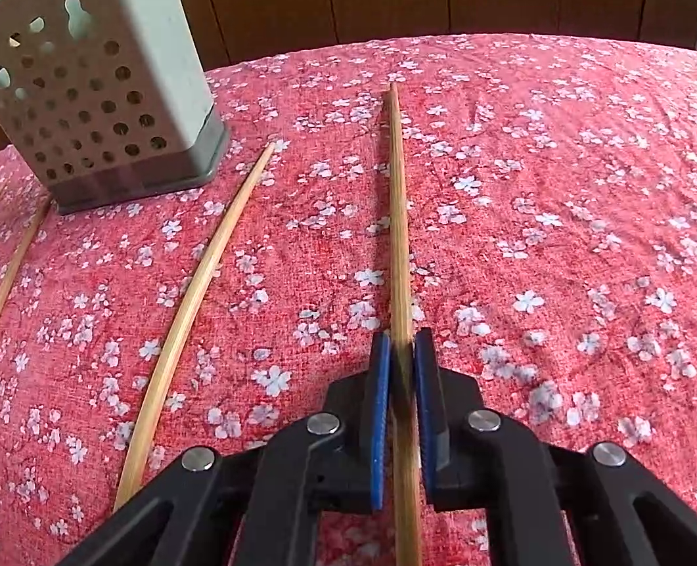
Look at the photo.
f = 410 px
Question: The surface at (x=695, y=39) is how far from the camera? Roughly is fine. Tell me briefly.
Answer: About 101 centimeters from the camera.

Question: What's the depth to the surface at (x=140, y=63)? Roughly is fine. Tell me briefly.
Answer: Maybe 15 centimeters.

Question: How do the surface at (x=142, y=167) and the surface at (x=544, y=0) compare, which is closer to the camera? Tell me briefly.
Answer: The closer one is the surface at (x=142, y=167).

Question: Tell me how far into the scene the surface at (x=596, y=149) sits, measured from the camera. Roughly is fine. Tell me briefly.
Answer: About 18 centimeters from the camera.

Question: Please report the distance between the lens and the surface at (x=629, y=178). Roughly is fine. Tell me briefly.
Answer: Its depth is about 16 centimeters.

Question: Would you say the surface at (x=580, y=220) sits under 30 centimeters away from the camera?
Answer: Yes

